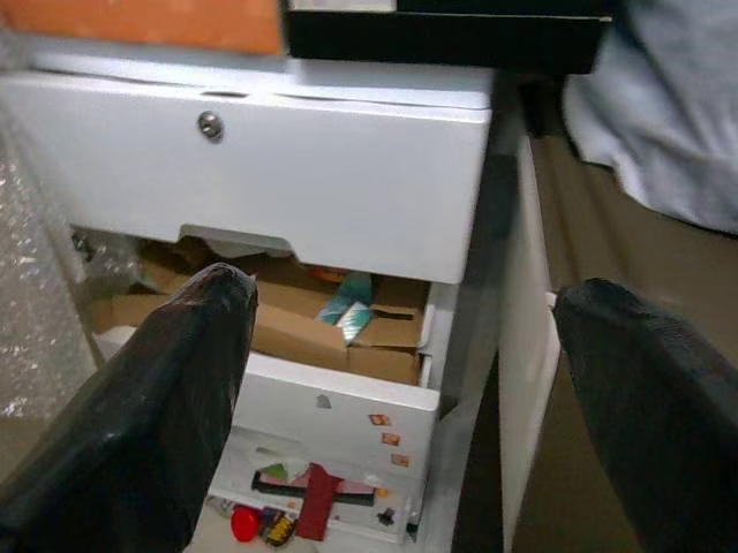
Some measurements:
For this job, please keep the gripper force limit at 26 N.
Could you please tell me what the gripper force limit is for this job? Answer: 26 N
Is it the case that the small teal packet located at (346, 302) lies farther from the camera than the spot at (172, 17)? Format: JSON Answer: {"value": true}
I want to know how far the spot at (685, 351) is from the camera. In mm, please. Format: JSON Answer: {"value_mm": 67}
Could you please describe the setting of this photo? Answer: It is a cluttered indoor spot with a white drawer unit.
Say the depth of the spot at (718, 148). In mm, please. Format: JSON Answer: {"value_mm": 265}
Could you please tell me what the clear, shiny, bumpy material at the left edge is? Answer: Bubble wrap
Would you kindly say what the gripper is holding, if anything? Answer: Nothing; it is empty
